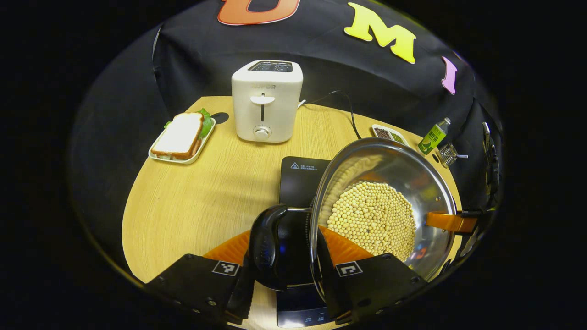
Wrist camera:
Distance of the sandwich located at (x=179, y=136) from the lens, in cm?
22.4 cm
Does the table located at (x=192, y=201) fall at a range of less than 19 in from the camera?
yes
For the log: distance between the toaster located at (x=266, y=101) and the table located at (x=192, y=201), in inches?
8.9 in
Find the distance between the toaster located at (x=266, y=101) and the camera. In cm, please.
21.0 cm
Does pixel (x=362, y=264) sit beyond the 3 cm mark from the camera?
yes
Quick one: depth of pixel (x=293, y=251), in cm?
13.9 cm
